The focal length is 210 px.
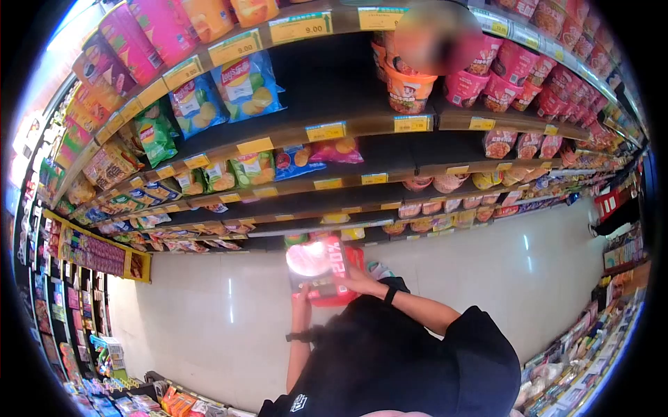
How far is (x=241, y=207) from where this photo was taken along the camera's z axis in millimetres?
1080

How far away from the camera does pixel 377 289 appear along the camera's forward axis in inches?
19.83

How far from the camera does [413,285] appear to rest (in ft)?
4.75

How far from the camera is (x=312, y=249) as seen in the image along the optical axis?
0.61 meters

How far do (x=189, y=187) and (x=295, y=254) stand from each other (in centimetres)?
49.1

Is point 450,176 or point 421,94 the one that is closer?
point 421,94

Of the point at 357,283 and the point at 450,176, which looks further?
the point at 450,176

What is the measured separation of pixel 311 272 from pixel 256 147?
0.37m

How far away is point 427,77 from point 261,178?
0.55 metres

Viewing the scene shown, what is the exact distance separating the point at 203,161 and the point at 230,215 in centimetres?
66.2

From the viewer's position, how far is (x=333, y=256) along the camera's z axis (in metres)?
0.59

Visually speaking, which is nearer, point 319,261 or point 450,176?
point 319,261

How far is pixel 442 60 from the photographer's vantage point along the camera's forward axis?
316 mm

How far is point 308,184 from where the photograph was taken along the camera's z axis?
0.73m

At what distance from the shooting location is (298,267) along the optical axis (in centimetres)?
59.3

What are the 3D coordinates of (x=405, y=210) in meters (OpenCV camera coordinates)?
(0.405, 0.037, 1.125)

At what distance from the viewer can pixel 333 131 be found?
1.510 feet

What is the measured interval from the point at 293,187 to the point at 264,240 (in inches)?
33.22

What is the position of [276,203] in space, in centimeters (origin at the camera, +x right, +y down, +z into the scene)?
(-30.3, -0.5, 113.9)

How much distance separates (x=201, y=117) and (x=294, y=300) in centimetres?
57.1

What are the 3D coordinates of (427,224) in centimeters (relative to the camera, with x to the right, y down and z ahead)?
(61.2, 12.9, 127.5)

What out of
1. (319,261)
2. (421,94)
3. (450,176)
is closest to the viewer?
(421,94)

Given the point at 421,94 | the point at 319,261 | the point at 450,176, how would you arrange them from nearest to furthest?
the point at 421,94 → the point at 319,261 → the point at 450,176
